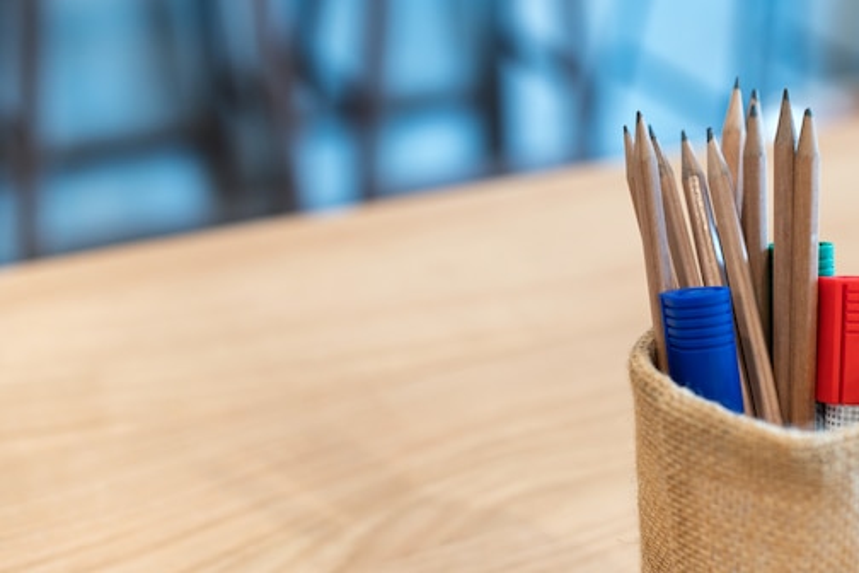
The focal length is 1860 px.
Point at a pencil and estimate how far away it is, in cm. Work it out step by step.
Position in the image: (781, 248)
Opposite edges: (784, 411), (788, 91)
Apparent size = sqrt((788 - 784)^2 + (411 - 91)^2) = 320 px
Physical size ≈ 9.1 cm
Distance from the camera = focal length * physical size / apparent size = 1860 * 9.1 / 320 = 52.9 cm
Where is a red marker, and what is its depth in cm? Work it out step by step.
Position in the image: (853, 348)
Opposite edges: (847, 423), (856, 277)
Apparent size = sqrt((856 - 847)^2 + (423 - 277)^2) = 146 px
Physical size ≈ 4.2 cm
Distance from the camera = focal length * physical size / apparent size = 1860 * 4.2 / 146 = 53.5 cm
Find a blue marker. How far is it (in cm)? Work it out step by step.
Position in the image: (703, 343)
Opposite edges: (686, 289), (723, 406)
Apparent size = sqrt((723 - 686)^2 + (406 - 289)^2) = 123 px
Physical size ≈ 3.4 cm
Distance from the camera = focal length * physical size / apparent size = 1860 * 3.4 / 123 = 51.4 cm
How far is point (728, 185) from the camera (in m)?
0.52
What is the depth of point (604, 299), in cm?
69.6
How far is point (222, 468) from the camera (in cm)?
62.0
